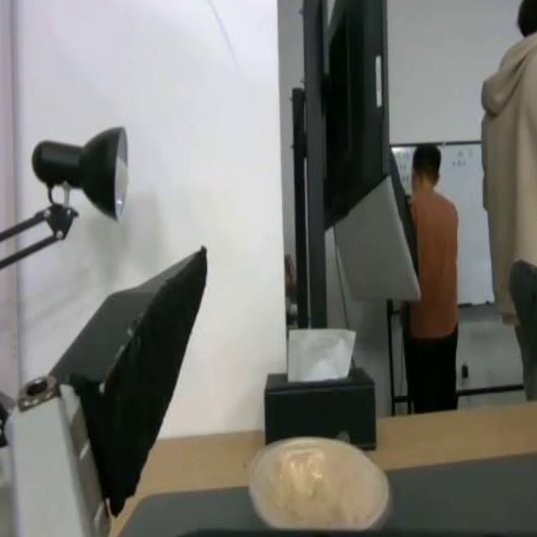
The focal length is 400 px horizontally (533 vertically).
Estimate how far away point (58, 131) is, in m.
0.80
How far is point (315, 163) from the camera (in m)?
1.01
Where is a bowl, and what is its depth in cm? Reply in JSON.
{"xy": [317, 483], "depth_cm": 51.1}
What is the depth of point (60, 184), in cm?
65.0
